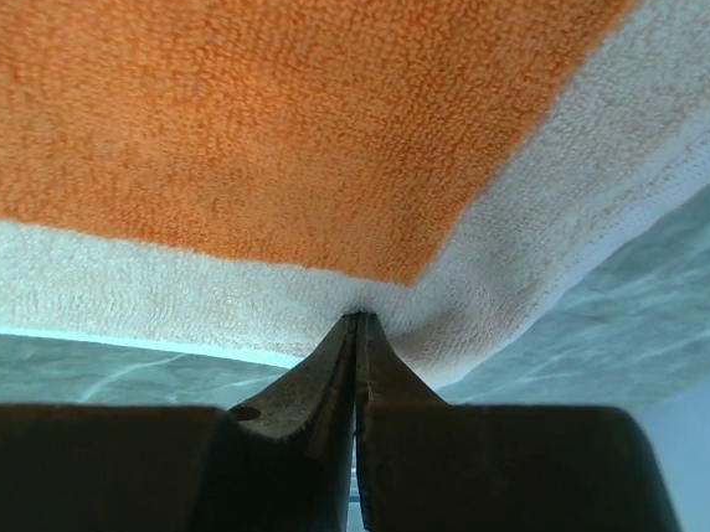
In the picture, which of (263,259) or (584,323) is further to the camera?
(584,323)

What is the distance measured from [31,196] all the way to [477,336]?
12.3 cm

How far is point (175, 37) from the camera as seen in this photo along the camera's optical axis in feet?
0.238

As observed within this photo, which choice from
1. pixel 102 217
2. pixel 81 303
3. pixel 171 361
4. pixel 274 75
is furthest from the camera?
pixel 171 361

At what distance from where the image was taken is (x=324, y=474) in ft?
0.202

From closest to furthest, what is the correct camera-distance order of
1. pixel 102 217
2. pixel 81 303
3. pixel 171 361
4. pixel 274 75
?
pixel 274 75, pixel 102 217, pixel 81 303, pixel 171 361

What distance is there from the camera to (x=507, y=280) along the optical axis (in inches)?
5.20

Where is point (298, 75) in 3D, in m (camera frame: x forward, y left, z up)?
(0.079, 0.009, 0.031)

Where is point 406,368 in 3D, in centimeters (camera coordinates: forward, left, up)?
(9.7, -1.0, -2.1)

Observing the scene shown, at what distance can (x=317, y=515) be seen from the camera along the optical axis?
68 mm

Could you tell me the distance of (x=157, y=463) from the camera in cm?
3.2

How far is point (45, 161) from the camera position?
0.089 m

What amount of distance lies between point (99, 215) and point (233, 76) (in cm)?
4.4

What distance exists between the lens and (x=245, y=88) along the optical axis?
8.0cm

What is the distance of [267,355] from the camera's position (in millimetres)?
157

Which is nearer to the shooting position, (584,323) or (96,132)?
(96,132)

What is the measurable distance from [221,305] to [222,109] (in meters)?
0.062

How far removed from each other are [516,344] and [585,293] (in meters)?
0.035

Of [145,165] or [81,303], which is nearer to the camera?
[145,165]

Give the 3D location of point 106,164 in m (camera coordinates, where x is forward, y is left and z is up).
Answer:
(0.091, 0.046, 0.019)

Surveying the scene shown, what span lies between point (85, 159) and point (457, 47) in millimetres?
68

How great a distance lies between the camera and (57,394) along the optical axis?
6.84 inches

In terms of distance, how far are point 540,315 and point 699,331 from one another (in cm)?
8.4
